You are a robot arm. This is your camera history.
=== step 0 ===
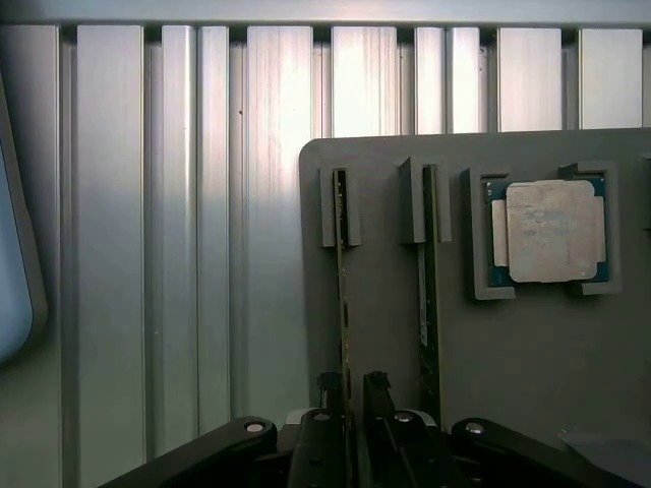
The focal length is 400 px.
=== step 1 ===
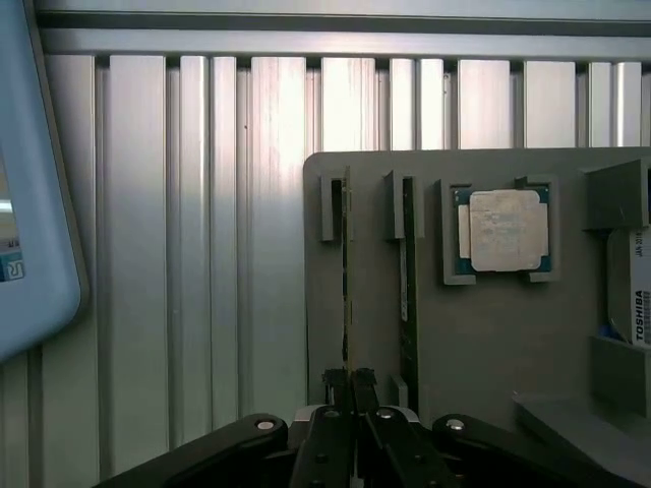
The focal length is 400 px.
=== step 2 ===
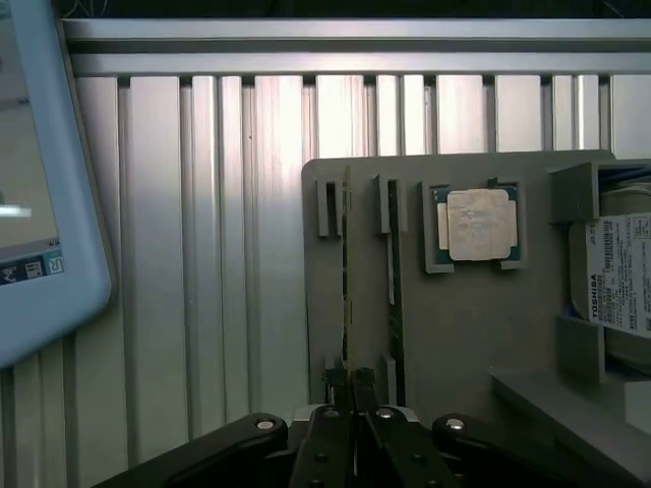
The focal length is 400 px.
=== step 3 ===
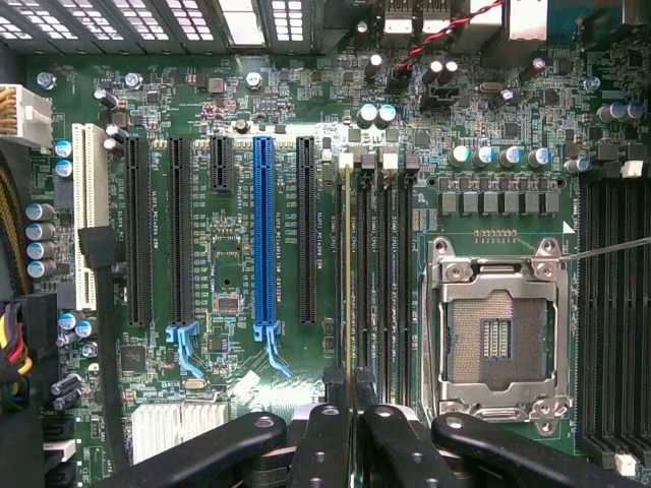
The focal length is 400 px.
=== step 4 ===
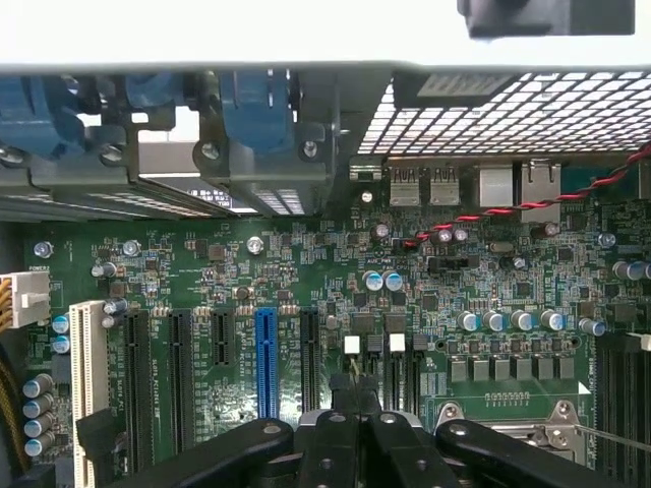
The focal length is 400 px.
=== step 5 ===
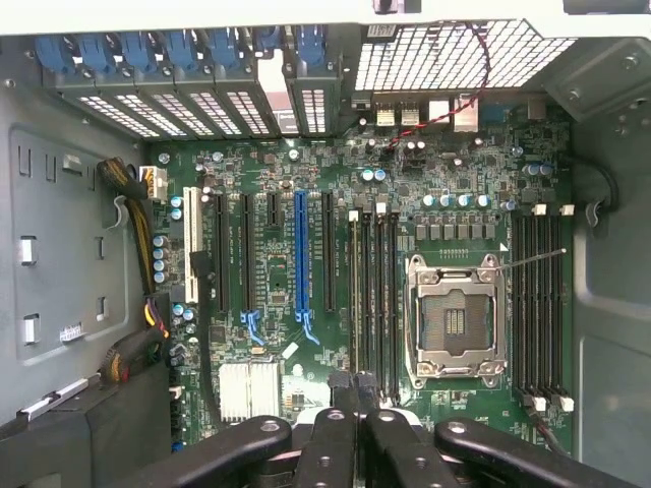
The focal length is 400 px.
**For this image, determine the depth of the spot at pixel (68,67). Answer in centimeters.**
19.5 cm

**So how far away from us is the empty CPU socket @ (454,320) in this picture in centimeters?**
30.7 cm

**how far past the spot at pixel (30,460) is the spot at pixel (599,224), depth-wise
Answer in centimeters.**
10.5 cm

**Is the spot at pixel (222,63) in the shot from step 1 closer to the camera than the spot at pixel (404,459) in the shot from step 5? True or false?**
False

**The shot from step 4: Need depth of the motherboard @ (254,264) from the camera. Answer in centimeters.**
19.3 cm

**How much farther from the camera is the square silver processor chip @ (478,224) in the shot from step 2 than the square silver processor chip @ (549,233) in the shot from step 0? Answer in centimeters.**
7.1 cm

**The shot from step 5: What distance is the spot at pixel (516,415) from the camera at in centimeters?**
31.0 cm

